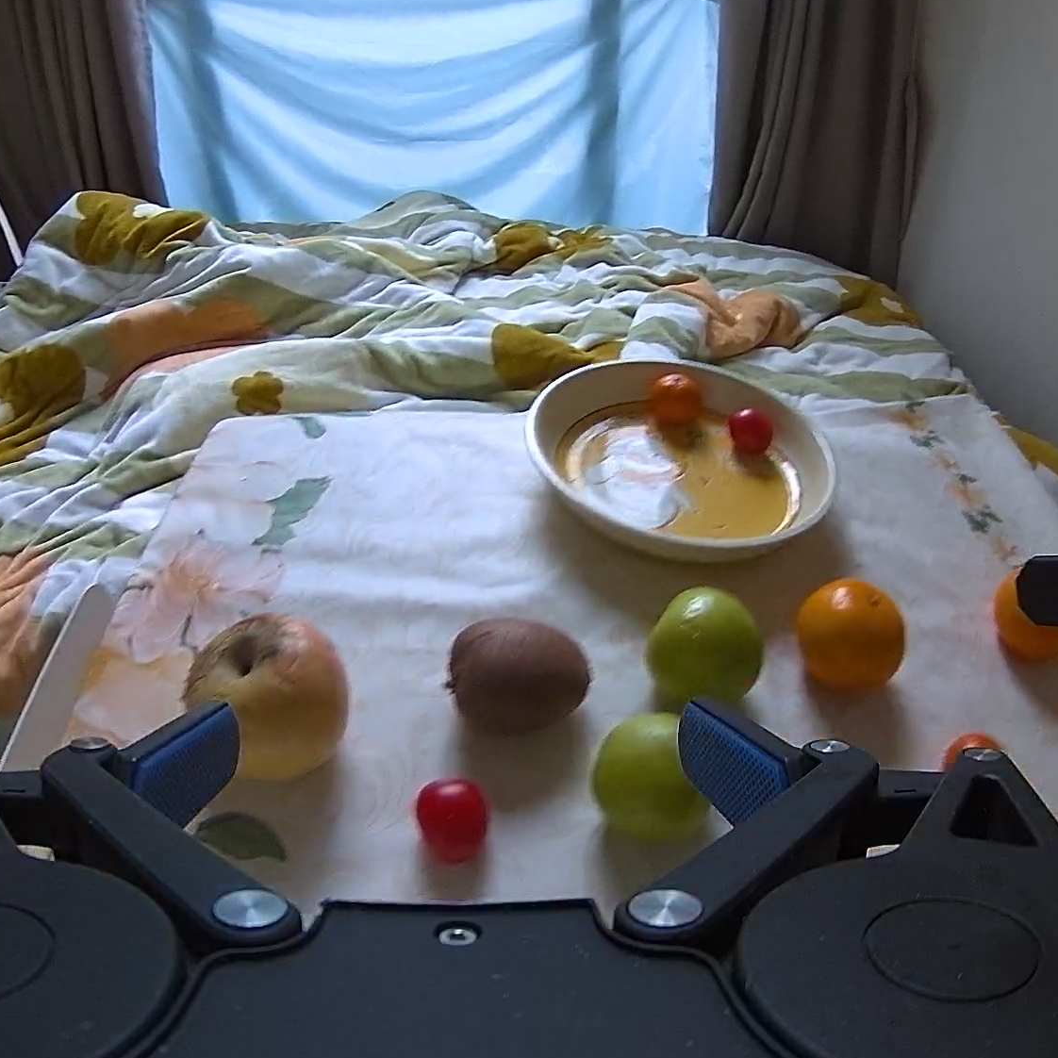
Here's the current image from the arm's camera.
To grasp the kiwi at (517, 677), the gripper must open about 6.1 cm.
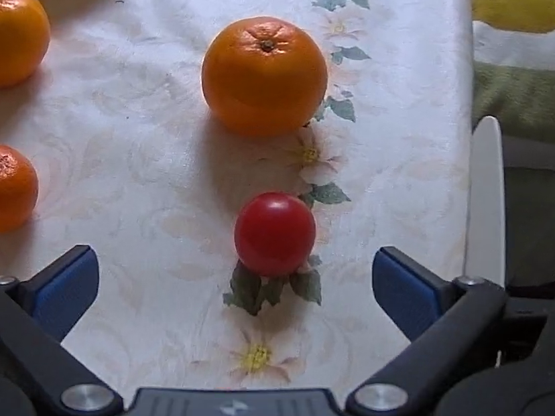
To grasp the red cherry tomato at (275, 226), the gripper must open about 3.0 cm.
